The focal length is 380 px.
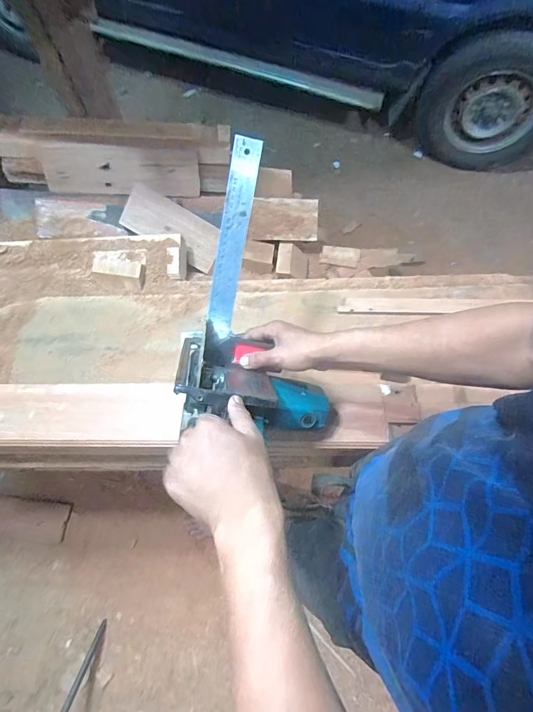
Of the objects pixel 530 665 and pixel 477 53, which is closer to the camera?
pixel 530 665

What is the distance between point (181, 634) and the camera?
3.735 ft

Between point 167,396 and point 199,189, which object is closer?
point 167,396

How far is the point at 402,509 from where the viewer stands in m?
0.307

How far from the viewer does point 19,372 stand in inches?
31.06

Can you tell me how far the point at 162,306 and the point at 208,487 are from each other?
598 mm

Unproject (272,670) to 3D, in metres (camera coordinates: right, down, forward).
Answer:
(0.004, 0.202, 0.243)

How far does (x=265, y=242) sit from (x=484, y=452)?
85.7cm

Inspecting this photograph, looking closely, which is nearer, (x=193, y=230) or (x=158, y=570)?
(x=193, y=230)

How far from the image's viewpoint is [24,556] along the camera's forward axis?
1194 mm

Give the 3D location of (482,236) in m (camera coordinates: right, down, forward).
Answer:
(1.067, -0.592, 1.864)

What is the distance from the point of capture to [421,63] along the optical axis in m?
1.643

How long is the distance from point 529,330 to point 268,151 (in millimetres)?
1898

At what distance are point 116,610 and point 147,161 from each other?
1.284 meters

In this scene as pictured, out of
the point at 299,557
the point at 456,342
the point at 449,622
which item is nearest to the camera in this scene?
the point at 449,622

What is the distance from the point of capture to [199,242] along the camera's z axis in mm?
948

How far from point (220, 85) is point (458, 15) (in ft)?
4.194

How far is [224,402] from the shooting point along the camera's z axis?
451 millimetres

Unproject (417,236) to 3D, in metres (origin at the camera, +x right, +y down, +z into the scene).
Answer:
(0.746, -0.588, 1.861)

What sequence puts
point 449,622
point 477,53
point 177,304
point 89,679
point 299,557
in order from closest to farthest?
point 449,622
point 299,557
point 177,304
point 89,679
point 477,53

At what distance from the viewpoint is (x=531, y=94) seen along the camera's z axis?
5.511 feet

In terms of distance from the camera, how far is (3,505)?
1272 mm

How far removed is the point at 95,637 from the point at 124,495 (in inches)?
15.89
